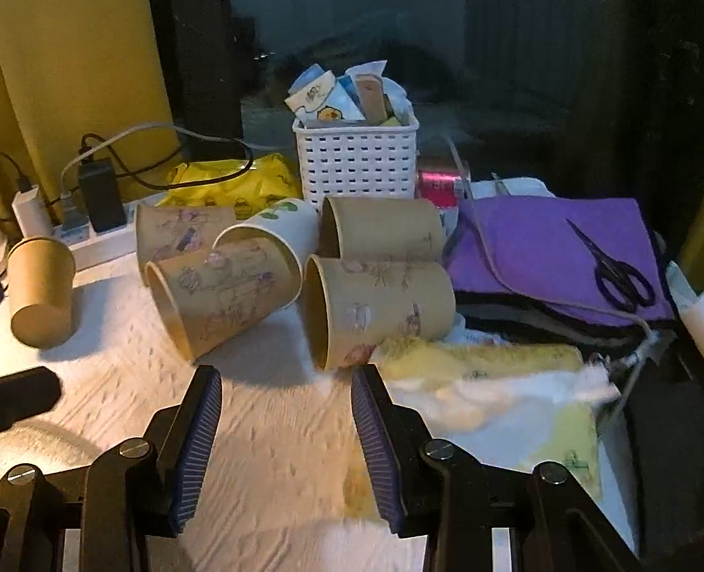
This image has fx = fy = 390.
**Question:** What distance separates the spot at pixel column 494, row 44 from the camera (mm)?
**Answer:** ~485 mm

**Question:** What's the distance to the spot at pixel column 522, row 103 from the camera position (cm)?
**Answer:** ~57.2 cm

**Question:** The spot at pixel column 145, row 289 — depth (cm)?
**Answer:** ~31.1 cm

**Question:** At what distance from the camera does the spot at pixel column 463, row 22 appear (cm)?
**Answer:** ~44.7 cm

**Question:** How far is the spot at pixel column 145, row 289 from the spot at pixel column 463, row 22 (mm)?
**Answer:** ~529 mm

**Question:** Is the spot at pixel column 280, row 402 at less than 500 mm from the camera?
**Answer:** yep

